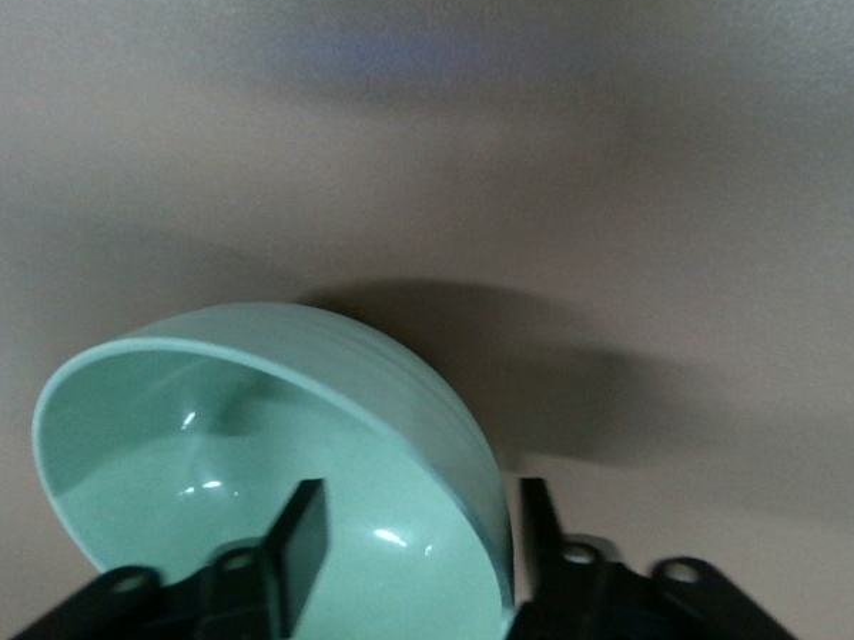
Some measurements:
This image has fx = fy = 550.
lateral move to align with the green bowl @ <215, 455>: Left by 7.6cm
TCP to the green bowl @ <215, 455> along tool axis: 3.4cm
